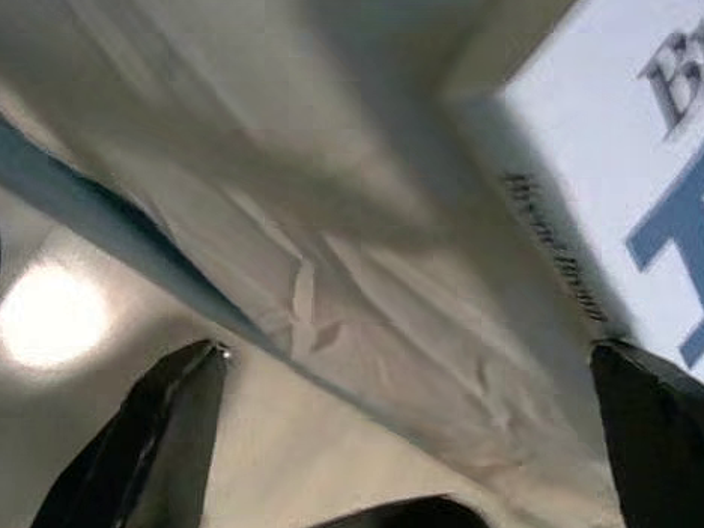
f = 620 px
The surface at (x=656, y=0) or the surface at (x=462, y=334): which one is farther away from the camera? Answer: The surface at (x=462, y=334).
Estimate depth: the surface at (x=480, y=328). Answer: Roughly 15.0 cm.
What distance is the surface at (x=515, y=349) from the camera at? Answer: Roughly 15.1 cm.
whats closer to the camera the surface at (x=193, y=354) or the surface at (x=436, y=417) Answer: The surface at (x=193, y=354).
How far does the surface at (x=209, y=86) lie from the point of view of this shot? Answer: Roughly 11.6 cm.
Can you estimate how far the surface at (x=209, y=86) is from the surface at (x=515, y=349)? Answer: Roughly 9.3 cm.
